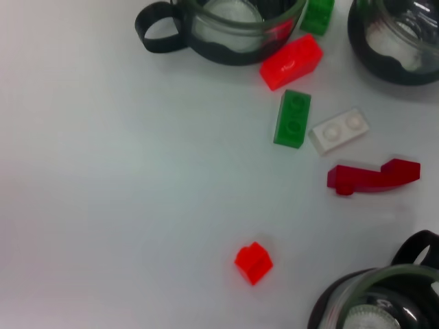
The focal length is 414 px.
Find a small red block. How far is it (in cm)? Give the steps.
Pixel: (253, 262)
Edge pixels: (240, 249), (265, 274)
Span in the image = √((265 - 240)² + (274 - 249)²) = 35 px
Real span ≈ 1.9 cm
Depth = focal length × real span / span in the image = 414 × 1.9 / 35 = 22.5 cm
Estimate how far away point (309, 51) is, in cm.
24.8
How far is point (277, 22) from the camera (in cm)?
22.2
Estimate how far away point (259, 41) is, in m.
0.229
